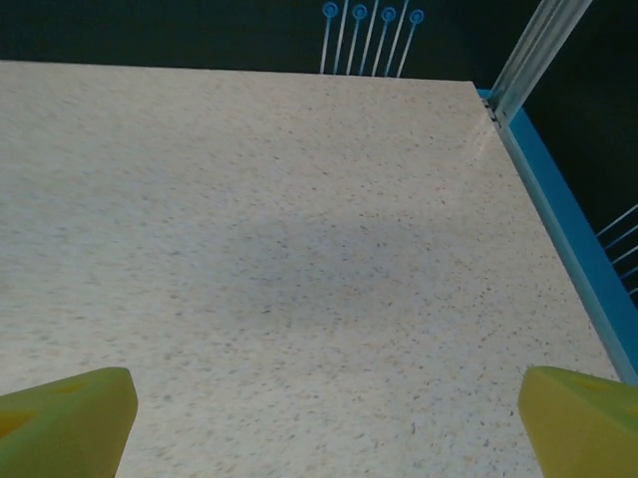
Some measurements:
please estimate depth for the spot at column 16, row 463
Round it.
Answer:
Approximately 6 cm.
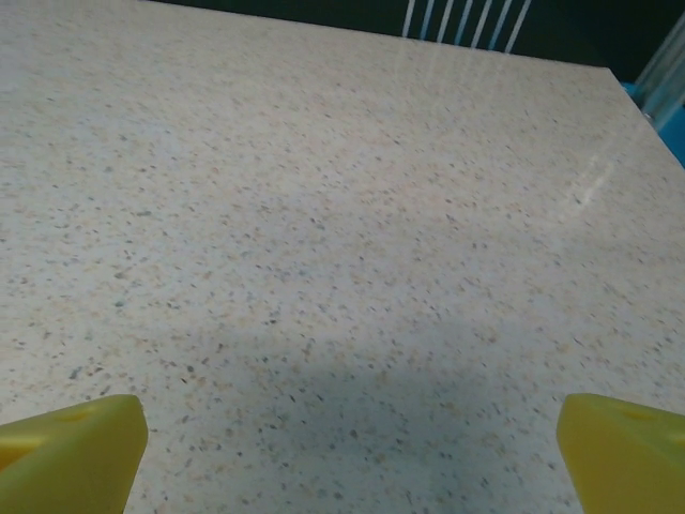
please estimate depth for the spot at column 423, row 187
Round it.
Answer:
Approximately 28 cm.
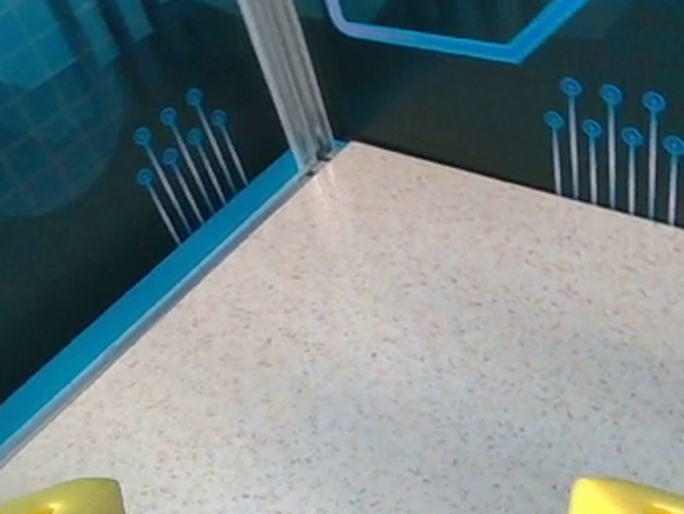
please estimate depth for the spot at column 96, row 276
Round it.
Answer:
Approximately 81 cm.
